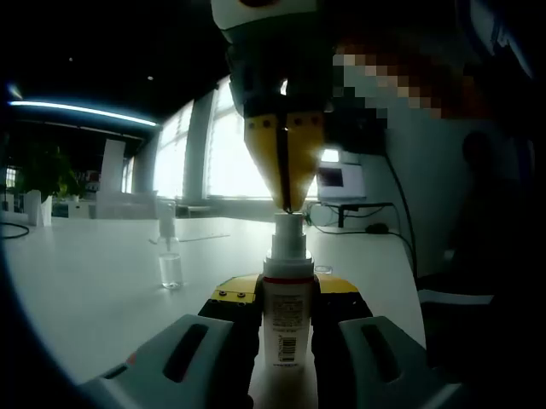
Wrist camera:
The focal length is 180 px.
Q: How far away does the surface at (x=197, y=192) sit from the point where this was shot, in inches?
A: 93.1 inches.
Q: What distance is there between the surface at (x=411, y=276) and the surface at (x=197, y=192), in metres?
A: 2.532 metres.
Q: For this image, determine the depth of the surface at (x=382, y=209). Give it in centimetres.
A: 105.4 centimetres.
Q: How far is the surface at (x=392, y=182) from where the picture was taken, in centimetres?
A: 102.2 centimetres.
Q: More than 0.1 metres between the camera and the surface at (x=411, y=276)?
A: Yep.
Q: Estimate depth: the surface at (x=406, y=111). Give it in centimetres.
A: 93.6 centimetres.
